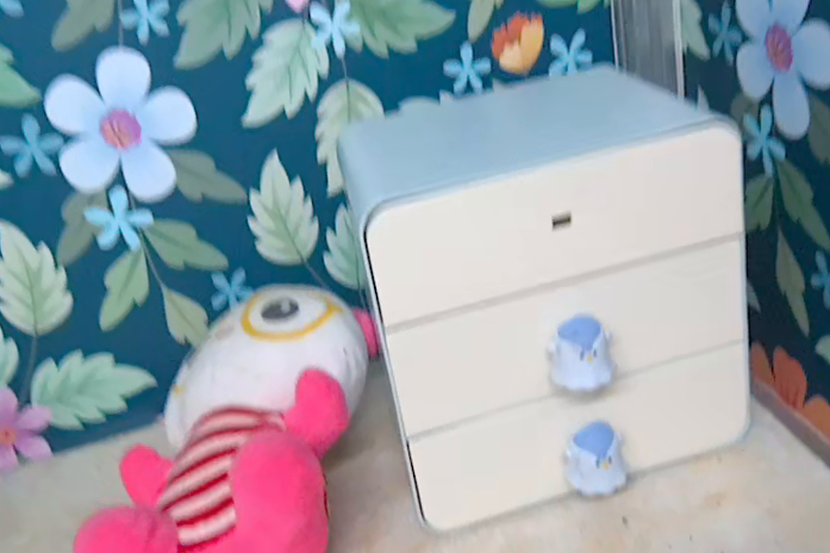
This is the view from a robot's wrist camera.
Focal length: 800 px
**How wide is the white plastic drawer located at x=468, y=246 where the fingers would close on it (centimetres)?**
5.1

**Depth estimate for the white plastic drawer located at x=468, y=246, please. Use centimetres.**
35.3

**Longest visible extent of the white plastic drawer located at x=468, y=246 (centimetres)?**
17.0

